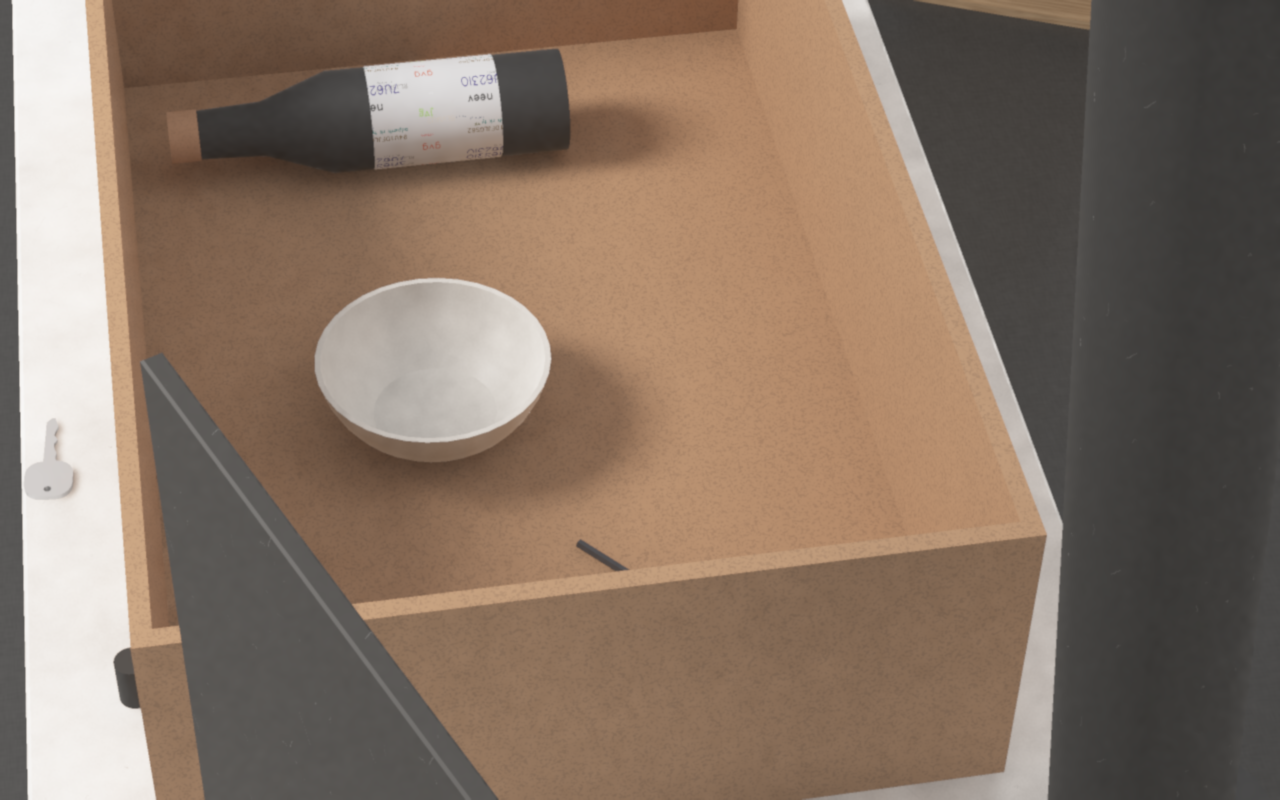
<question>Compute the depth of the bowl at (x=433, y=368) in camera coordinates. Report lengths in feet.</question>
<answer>Approx. 5.0 feet.</answer>
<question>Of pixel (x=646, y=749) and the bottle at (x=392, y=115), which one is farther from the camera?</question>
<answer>The bottle at (x=392, y=115).</answer>
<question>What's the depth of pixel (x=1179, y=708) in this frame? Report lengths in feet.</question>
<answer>Approx. 3.1 feet.</answer>
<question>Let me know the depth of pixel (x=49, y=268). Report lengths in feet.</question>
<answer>Approx. 5.2 feet.</answer>
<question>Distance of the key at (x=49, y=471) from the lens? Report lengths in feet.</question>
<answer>Approx. 4.9 feet.</answer>
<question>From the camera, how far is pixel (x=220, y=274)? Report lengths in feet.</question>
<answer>Approx. 5.2 feet.</answer>
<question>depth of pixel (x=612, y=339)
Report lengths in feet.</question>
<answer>Approx. 5.1 feet.</answer>
